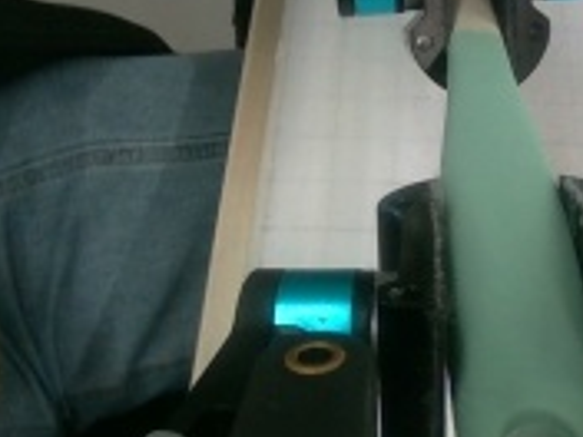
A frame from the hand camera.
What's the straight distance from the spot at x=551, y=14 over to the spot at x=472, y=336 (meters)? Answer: 0.257m
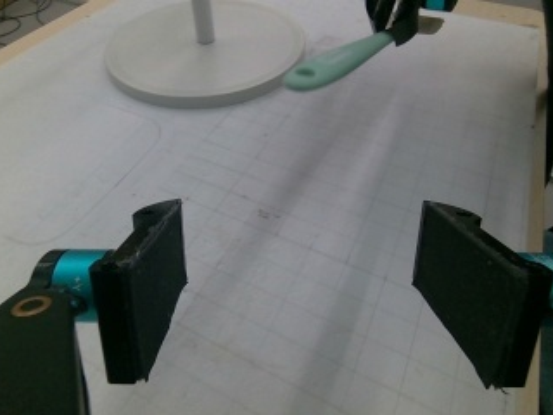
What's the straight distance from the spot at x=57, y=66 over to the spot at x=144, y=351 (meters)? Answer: 0.405m
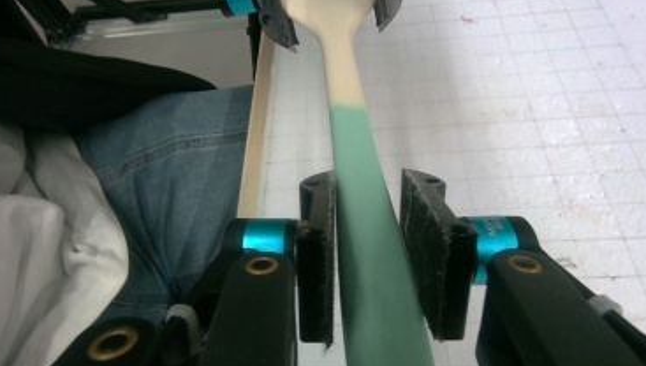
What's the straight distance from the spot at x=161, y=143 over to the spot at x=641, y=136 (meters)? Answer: 0.352m
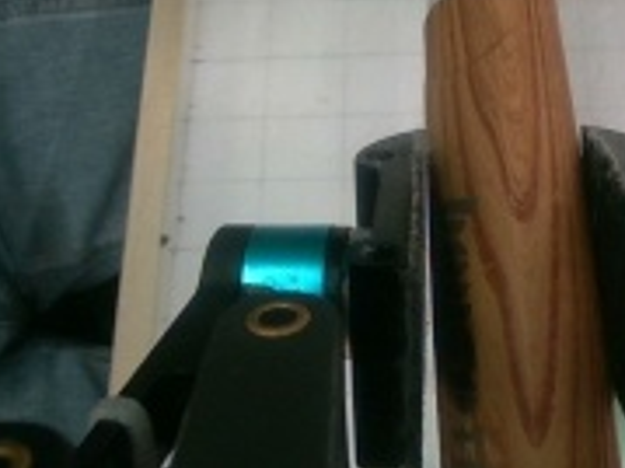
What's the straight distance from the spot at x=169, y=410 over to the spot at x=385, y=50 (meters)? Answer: 0.174m
